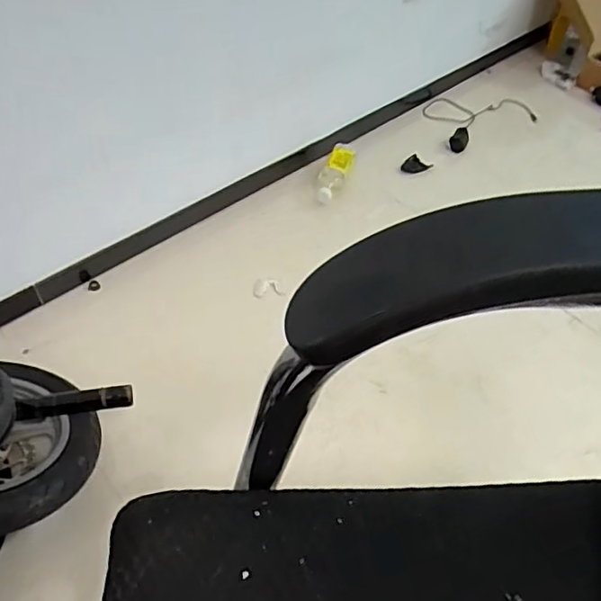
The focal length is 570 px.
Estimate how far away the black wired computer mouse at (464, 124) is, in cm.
144.9
